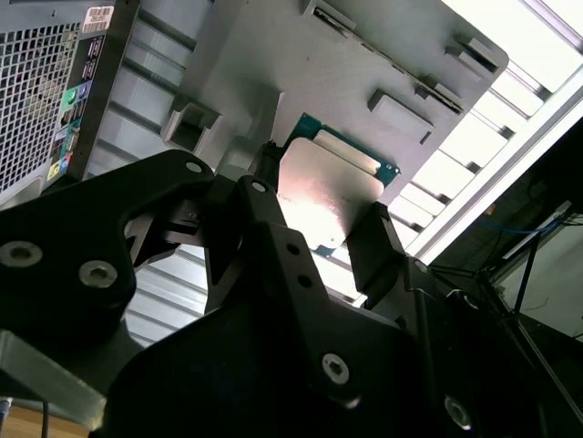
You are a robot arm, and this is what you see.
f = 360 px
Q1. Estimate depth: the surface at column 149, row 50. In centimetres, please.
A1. 28.3 centimetres

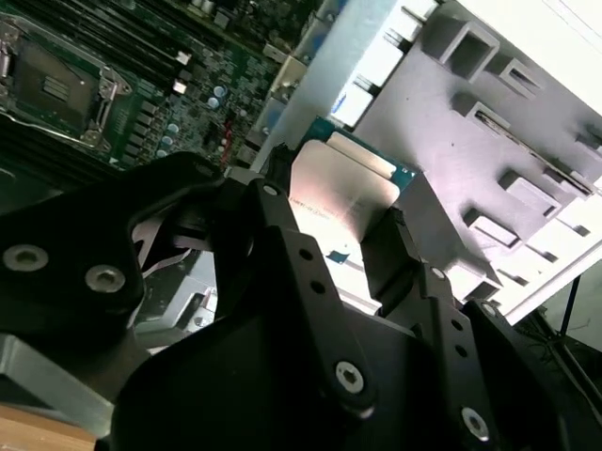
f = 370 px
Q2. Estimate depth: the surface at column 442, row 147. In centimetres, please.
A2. 32.2 centimetres

